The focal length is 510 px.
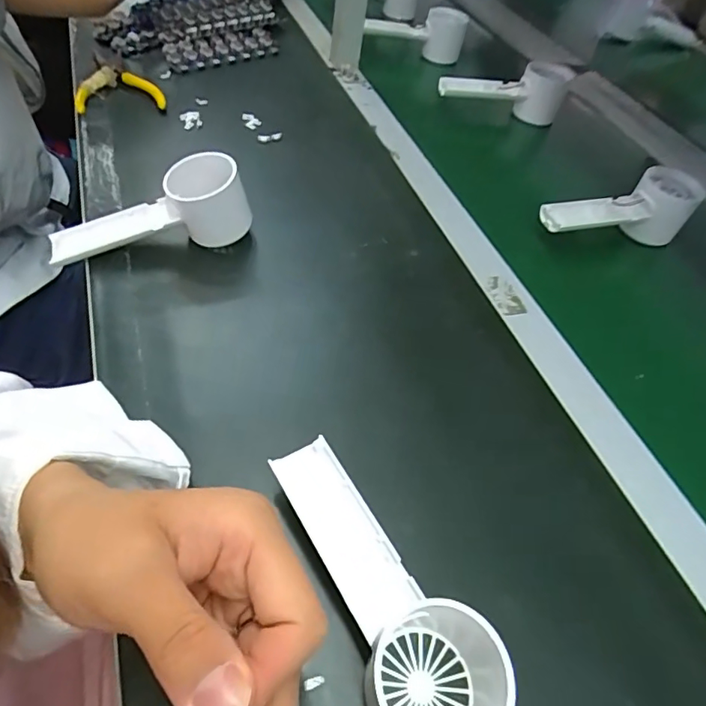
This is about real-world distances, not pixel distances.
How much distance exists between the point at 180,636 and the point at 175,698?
0.56 inches

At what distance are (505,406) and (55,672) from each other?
0.336m

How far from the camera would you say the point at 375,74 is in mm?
733

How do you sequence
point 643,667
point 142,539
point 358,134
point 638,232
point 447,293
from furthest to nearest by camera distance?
point 358,134
point 638,232
point 447,293
point 643,667
point 142,539

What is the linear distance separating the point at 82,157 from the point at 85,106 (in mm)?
88

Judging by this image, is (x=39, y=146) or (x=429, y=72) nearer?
(x=39, y=146)

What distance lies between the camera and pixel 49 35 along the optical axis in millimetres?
655

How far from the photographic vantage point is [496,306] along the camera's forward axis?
414 millimetres

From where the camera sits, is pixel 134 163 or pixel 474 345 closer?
pixel 474 345

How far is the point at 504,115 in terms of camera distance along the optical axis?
630 mm

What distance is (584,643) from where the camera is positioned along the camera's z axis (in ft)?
0.885

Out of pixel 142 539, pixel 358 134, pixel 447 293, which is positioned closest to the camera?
pixel 142 539

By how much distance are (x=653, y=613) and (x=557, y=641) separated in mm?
60

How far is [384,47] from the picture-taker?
0.700m

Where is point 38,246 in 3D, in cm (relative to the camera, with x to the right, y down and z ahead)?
(-41.3, -13.9, 66.7)

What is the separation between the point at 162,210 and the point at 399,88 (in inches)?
18.88

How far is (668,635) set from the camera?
27.5 cm

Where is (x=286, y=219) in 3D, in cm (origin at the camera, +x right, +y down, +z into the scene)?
(-5.9, -11.8, 45.2)

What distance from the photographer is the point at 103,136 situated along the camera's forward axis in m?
0.502

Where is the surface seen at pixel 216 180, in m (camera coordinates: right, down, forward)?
(-0.106, -0.133, 0.392)

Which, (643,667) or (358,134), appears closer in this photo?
(643,667)

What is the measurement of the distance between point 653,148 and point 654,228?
278mm

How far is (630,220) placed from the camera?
18.77 inches
